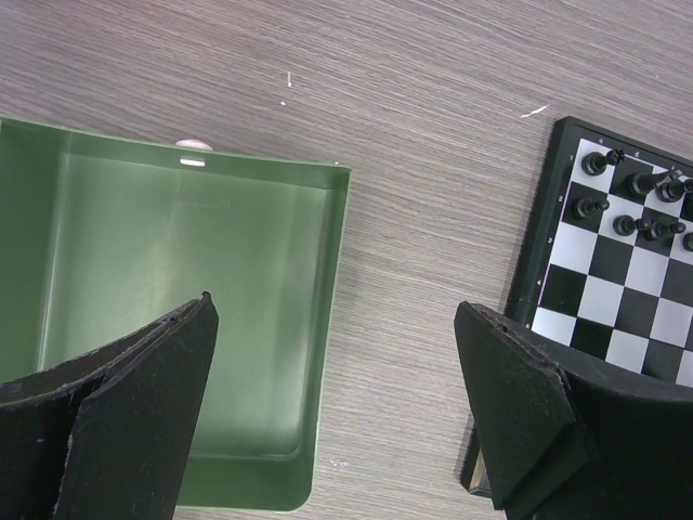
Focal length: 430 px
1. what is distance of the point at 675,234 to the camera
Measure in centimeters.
It's roughly 32.1 centimeters from the lens.
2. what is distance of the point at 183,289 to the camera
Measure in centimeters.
It's roughly 28.3 centimeters from the lens.
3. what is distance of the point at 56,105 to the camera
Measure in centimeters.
It's roughly 27.2 centimeters from the lens.
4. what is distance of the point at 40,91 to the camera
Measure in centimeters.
It's roughly 27.1 centimeters from the lens.
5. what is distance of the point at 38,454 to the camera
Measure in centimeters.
It's roughly 6.1 centimeters from the lens.
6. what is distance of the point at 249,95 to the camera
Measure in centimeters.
It's roughly 29.1 centimeters from the lens.
